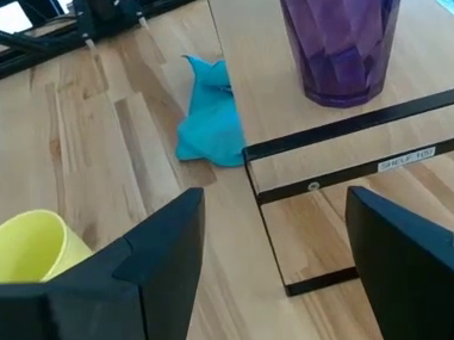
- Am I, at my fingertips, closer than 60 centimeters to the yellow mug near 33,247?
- yes
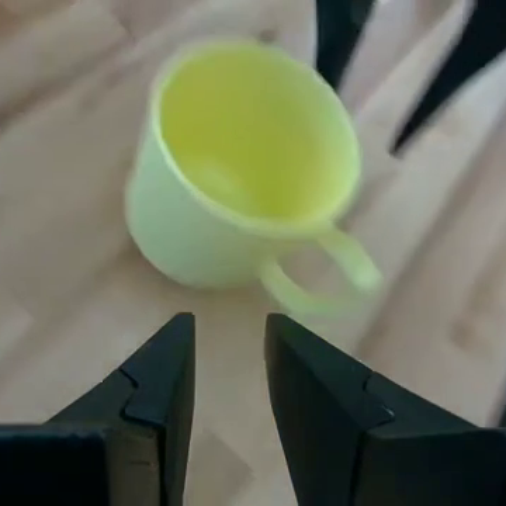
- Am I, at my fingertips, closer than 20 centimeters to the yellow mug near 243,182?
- yes
